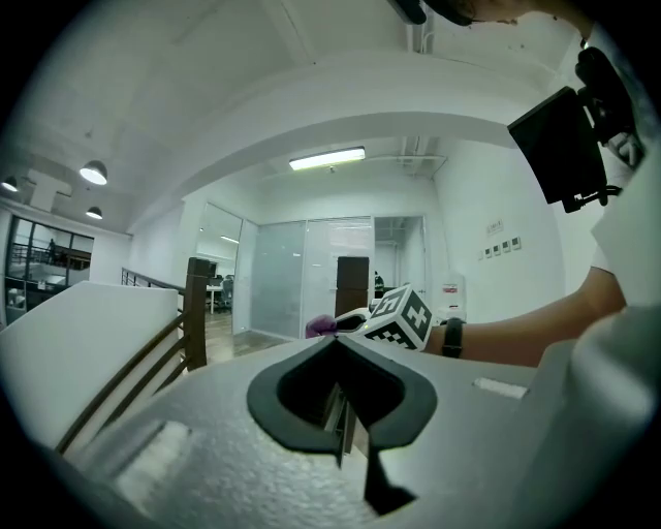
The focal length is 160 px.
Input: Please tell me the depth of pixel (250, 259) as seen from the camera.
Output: 3173 millimeters.
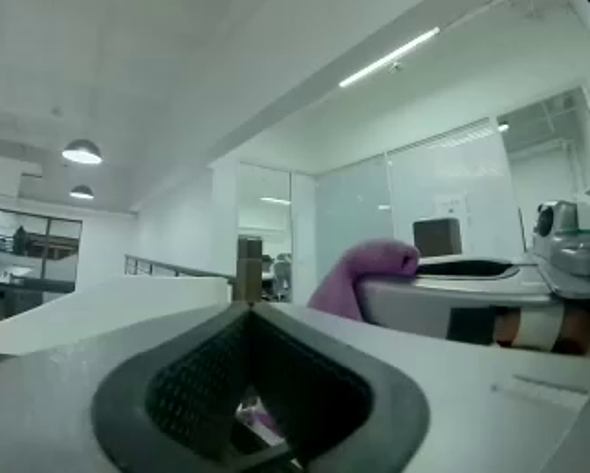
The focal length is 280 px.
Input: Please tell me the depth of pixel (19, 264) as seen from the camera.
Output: 5004 millimeters.
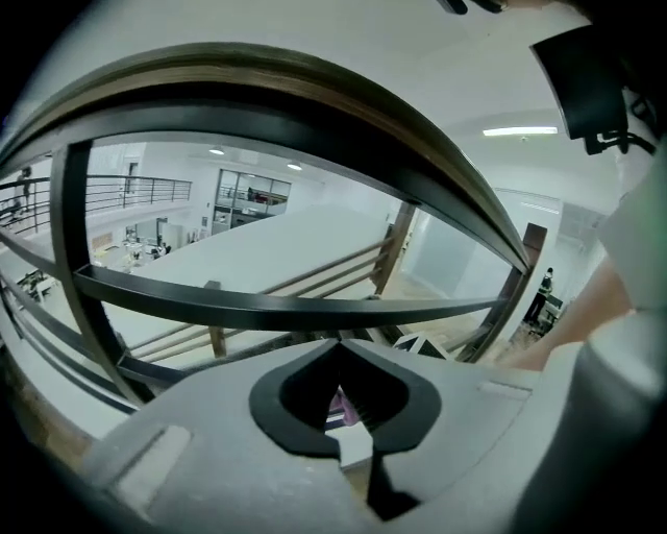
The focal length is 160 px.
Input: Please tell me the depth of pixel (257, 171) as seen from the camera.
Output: 5930 millimeters.
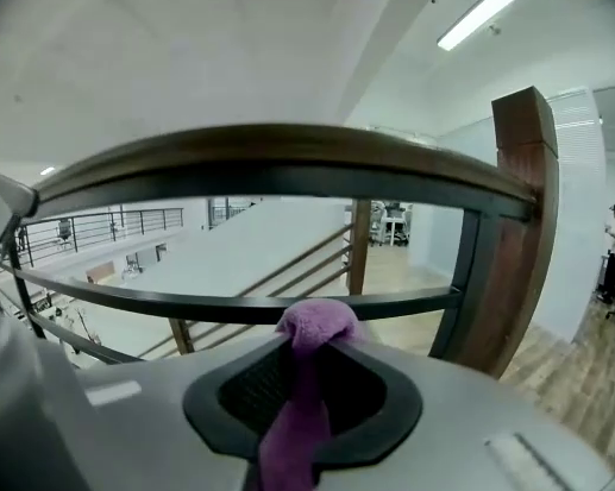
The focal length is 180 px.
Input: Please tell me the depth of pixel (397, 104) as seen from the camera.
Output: 2311 millimeters.
